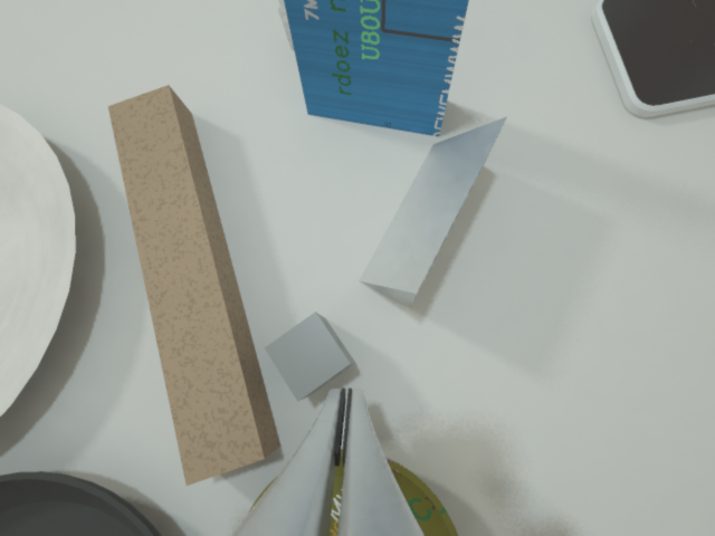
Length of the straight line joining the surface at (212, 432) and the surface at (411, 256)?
11 centimetres
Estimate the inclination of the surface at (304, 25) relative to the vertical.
10°
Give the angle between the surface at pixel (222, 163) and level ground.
0°
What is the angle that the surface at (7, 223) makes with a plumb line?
89°
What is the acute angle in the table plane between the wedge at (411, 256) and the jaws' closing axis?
61°
